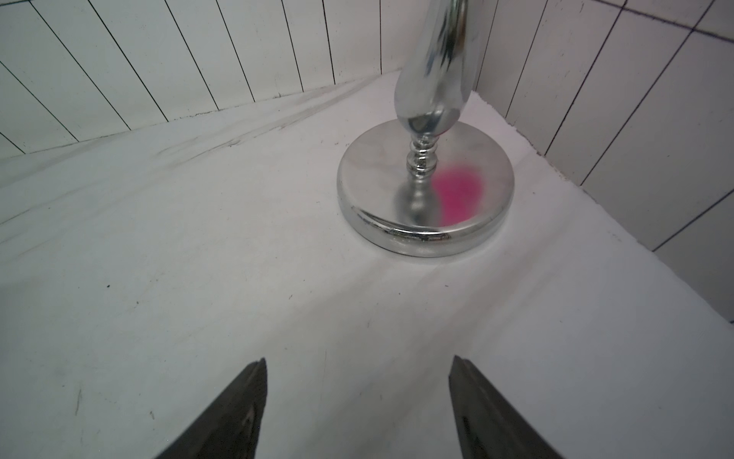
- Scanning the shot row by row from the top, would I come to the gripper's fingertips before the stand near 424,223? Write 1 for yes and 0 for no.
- 0
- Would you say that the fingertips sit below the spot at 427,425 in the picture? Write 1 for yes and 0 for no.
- 0
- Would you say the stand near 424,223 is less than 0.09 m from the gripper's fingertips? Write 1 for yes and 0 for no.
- 0
